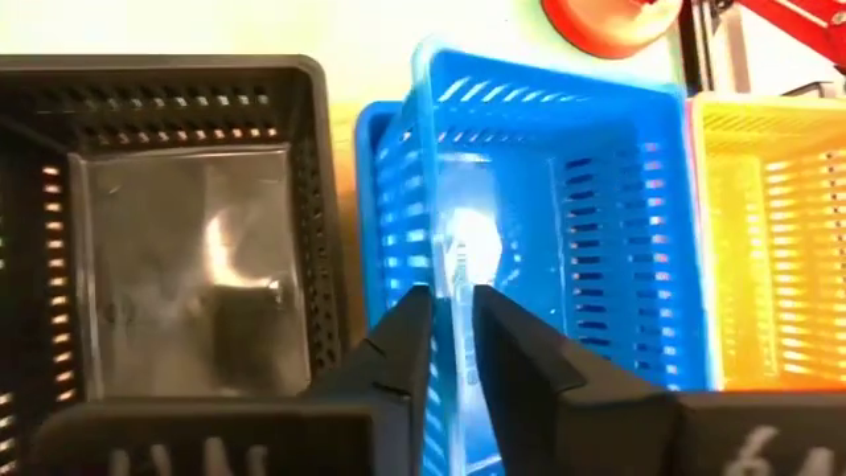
### gap between jaw tips and the blue basket at 524,180? Measure in inches. Digits only.
4.8

